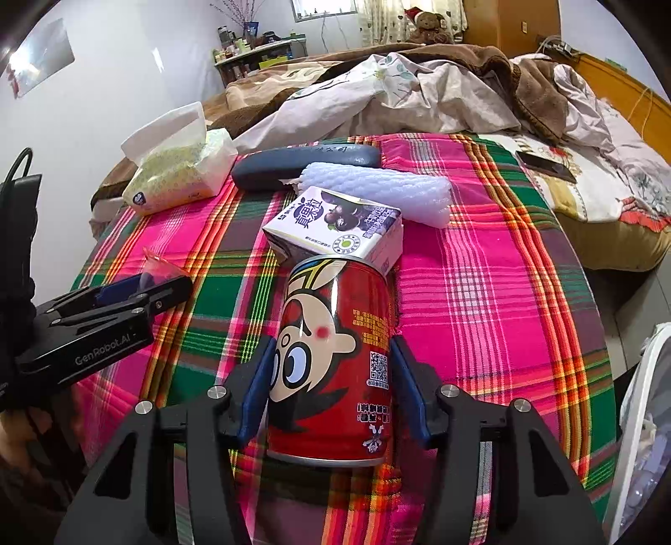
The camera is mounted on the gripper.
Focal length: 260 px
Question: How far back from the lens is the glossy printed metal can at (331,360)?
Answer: roughly 3.5in

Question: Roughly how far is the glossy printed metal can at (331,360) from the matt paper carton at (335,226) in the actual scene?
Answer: roughly 3.1in

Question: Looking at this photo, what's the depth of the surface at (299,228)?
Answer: roughly 5.7in

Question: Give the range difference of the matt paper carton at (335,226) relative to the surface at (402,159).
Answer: roughly -3.6in

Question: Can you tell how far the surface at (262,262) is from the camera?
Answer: roughly 7.3in

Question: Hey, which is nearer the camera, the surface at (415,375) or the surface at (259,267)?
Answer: the surface at (415,375)

